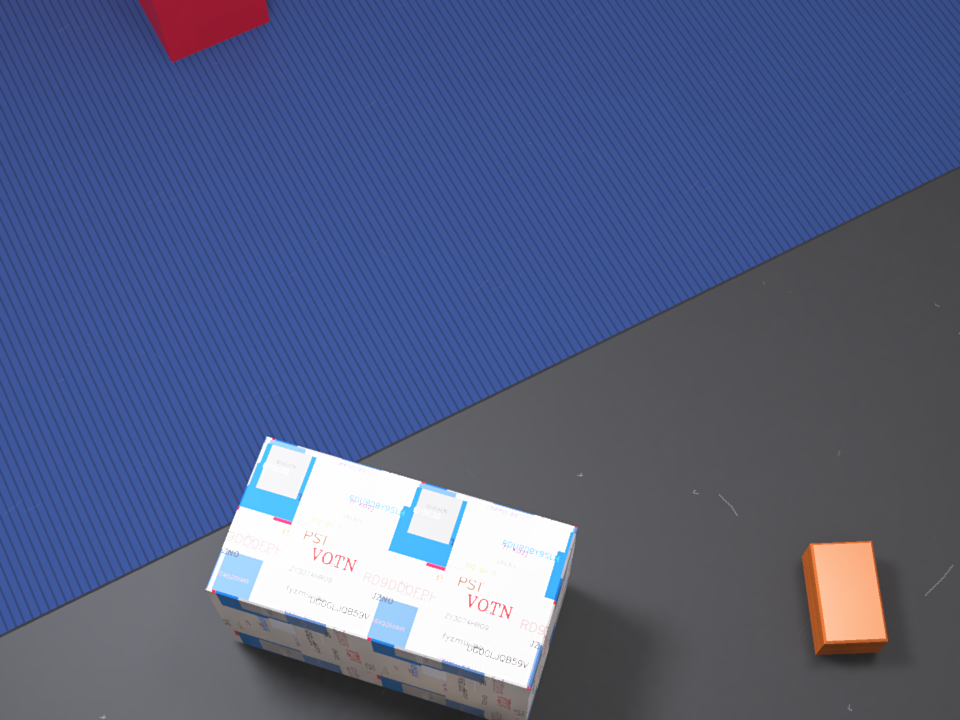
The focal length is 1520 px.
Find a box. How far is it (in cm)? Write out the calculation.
Location: (393, 581)
Opposite edges: (228, 533), (553, 629)
Size in pixels = sqrt((553 - 228)**2 + (629 - 533)**2) = 339 px
Real size ~ 12.8 cm
Depth = focal length * real size / size in pixels = 1520 * 12.8 / 339 = 57.4 cm
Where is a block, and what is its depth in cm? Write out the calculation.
Location: (844, 598)
Opposite edges: (837, 543), (852, 652)
Size in pixels = sqrt((852 - 837)**2 + (652 - 543)**2) = 110 px
Real size ~ 4.5 cm
Depth = focal length * real size / size in pixels = 1520 * 4.5 / 110 = 62.2 cm
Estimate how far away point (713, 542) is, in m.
0.656
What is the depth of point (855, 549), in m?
0.634
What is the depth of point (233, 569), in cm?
57.3
